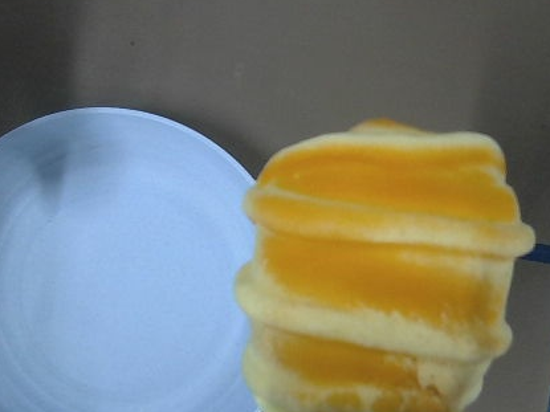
Query: Depth estimate for the spot at (94, 399), please. I need it in cm.
Result: Roughly 35 centimeters.
Query: The spot at (33, 100) or the spot at (259, 223), farther from camera?
Result: the spot at (33, 100)
Query: For the spot at (115, 166) and the spot at (434, 293), whose distance to the camera is larger?
Result: Probably the spot at (115, 166).
Query: Taking depth into account, what's the distance between the spot at (33, 100) and the spot at (115, 166) (cm)?
Result: Just about 6 centimeters.
Query: Find the distance between the spot at (153, 273) and the camera. I need it in cm.
Result: The camera is 35 centimeters from the spot at (153, 273).
Query: Say the depth of the spot at (147, 308). I need it in cm.
Result: 35 centimeters or so.
Query: Q: distance between the spot at (147, 308) and the spot at (153, 273) (cm)?
Result: Just about 2 centimeters.
